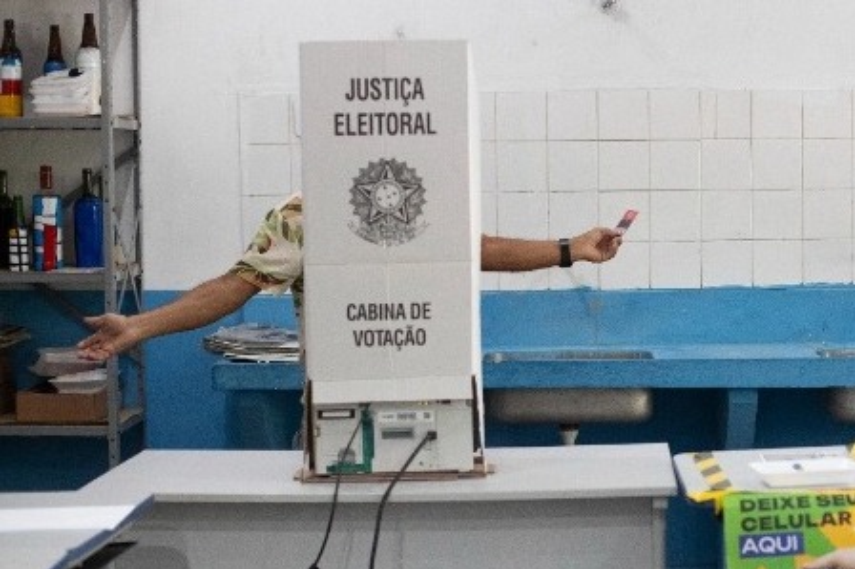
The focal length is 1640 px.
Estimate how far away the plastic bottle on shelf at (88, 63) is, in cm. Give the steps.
Endpoints: (91, 13), (91, 114)
Physical span ~ 31.6 cm
Span in pixels = 114 - 13 = 101 px
Depth = focal length * physical span / span in pixels = 1640 * 31.6 / 101 = 513.1 cm
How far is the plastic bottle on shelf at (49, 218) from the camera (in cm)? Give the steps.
Endpoints: (48, 165), (47, 271)
Physical span ~ 33.6 cm
Span in pixels = sqrt((48 - 47)**2 + (271 - 165)**2) = 106 px
Depth = focal length * physical span / span in pixels = 1640 * 33.6 / 106 = 519.8 cm
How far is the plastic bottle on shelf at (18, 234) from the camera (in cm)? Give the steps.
Endpoints: (18, 196), (18, 271)
Physical span ~ 23.9 cm
Span in pixels = 271 - 196 = 75 px
Depth = focal length * physical span / span in pixels = 1640 * 23.9 / 75 = 522.6 cm
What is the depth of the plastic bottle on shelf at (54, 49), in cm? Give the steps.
Endpoints: (50, 25), (58, 71)
Physical span ~ 15.1 cm
Span in pixels = sqrt((58 - 50)**2 + (71 - 25)**2) = 47 px
Depth = focal length * physical span / span in pixels = 1640 * 15.1 / 47 = 526.9 cm
